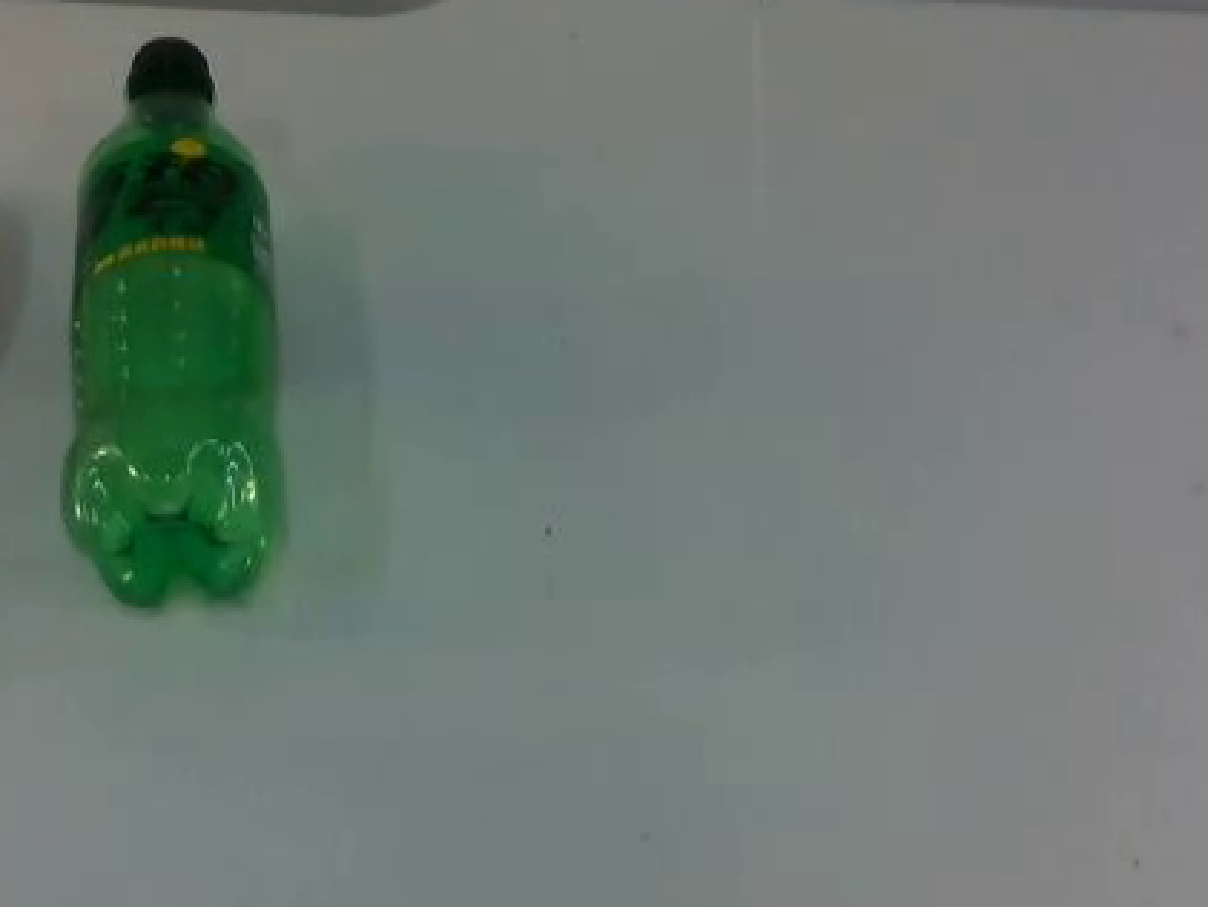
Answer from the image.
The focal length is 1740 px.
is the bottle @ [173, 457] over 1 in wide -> Yes
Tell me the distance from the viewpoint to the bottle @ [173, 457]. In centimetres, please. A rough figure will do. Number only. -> 48
